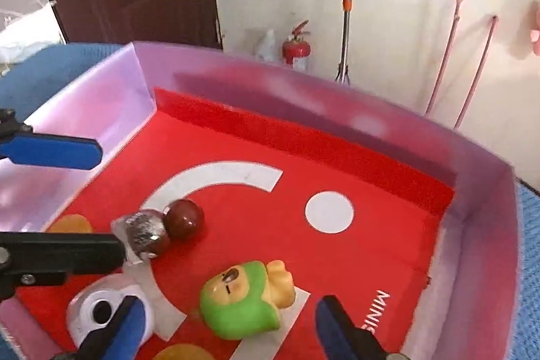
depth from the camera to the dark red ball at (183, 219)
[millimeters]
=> 181 millimeters.
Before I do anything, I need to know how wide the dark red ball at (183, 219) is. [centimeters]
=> 2.5 centimeters.
